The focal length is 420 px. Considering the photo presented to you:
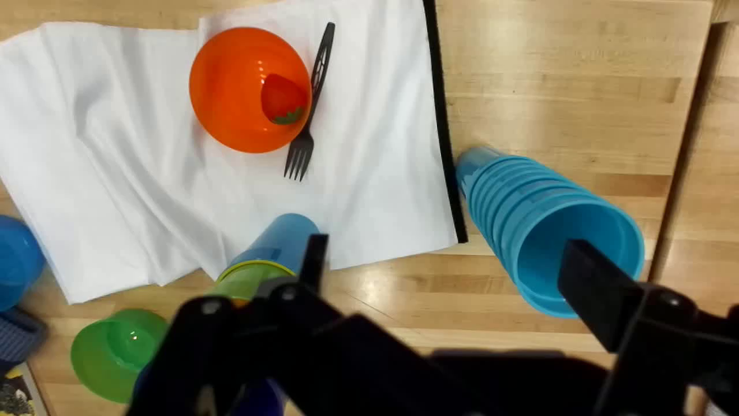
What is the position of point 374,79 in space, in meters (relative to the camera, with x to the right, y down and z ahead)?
(0.005, -0.135, 0.443)

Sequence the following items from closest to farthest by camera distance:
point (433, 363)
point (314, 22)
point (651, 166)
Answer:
point (433, 363) → point (314, 22) → point (651, 166)

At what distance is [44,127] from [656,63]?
2.160ft

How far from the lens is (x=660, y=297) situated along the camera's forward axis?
0.379 feet

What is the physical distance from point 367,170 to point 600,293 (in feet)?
1.164

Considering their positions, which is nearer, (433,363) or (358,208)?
(433,363)

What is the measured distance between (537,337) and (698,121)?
308mm

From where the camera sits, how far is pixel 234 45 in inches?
16.26

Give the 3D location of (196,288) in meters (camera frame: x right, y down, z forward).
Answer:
(-0.217, 0.101, 0.529)

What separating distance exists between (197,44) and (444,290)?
15.53 inches

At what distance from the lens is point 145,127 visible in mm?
465

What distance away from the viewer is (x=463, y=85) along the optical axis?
17.68 inches

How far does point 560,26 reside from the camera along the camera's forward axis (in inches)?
16.87

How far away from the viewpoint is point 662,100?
448mm

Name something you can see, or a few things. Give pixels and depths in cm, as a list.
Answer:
- red strawberry (280,95): 41.4 cm
- white cloth (381,116): 45.4 cm
- orange bowl (231,86): 44.0 cm
- black fork (301,147): 46.5 cm

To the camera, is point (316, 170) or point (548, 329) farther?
point (548, 329)

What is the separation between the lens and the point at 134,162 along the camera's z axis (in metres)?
0.472

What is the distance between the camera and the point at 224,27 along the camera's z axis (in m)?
0.423
